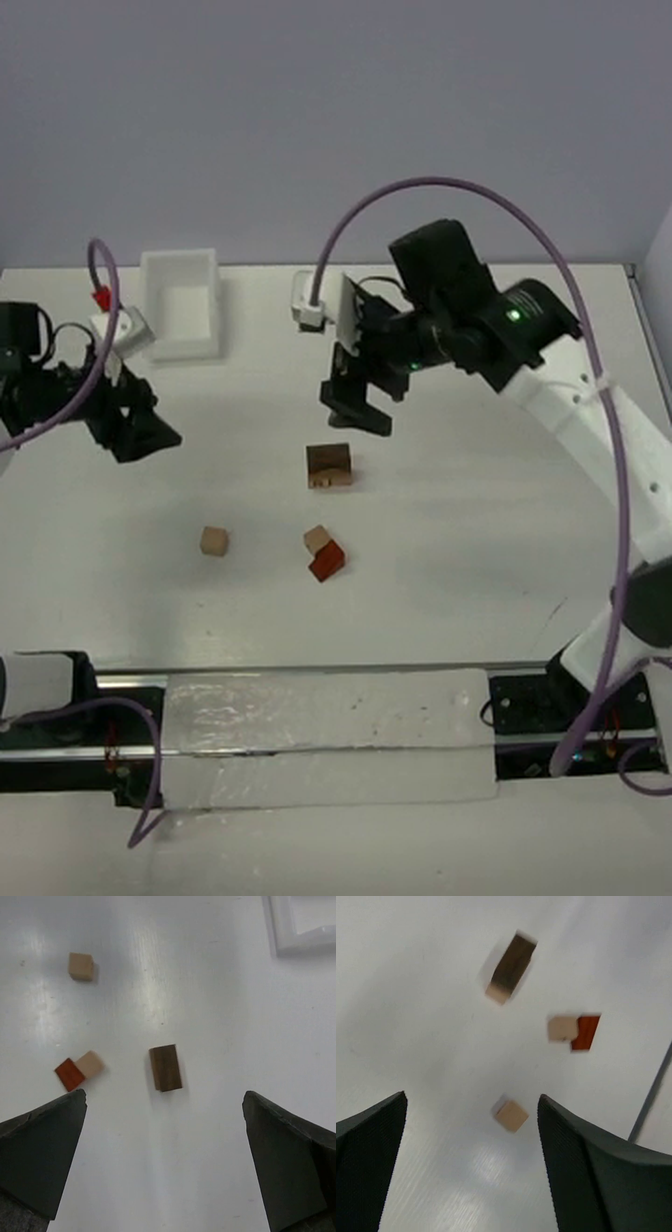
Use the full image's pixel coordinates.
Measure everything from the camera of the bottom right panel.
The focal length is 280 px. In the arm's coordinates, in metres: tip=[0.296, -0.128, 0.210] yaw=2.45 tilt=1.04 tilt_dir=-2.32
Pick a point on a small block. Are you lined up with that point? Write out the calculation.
Small block: at (511, 1112)
Spot straight below the gripper: (459, 1105)
Error right in the picture ~ 0.062 m
Error up in the picture ~ -0.007 m
Picture right, in the arm's axes = (cos(yaw), sin(yaw)) = (cos(2.45), sin(2.45)) = (-0.770, 0.638)
Picture up, in the arm's axes = (-sin(yaw), cos(yaw)) = (-0.638, -0.770)
Move = error right * picture right + error up * picture up = 0.062 * (-0.770, 0.638) + (-0.007) * (-0.638, -0.770) = (-0.043, 0.045) m
Goal = tip + move = (0.296, -0.128) + (-0.043, 0.045) = (0.253, -0.083) m
Length of the move = sqrt((-0.043)**2 + 0.045**2) = 0.062 m
Lined up (within 0.02 m)? 0.062 >= 0.02, so no
